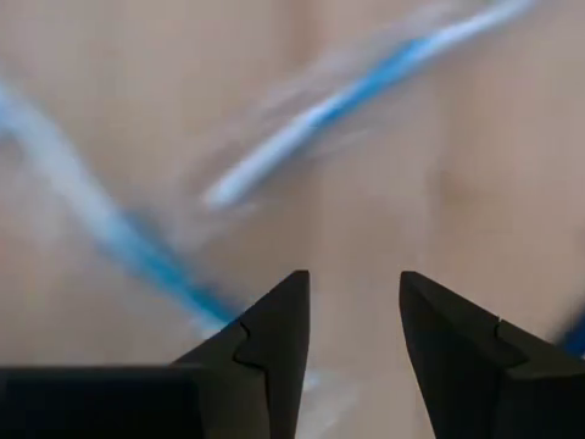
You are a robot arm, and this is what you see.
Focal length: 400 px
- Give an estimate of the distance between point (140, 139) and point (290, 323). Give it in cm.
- Around 9.0 cm.
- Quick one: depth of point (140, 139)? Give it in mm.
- Around 135 mm.
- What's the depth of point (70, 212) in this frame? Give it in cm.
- Depth: 13.6 cm.
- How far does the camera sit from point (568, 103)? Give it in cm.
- Somewhere near 15.0 cm.
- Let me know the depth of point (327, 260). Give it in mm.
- 147 mm, roughly.
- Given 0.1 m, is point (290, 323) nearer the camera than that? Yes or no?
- Yes.
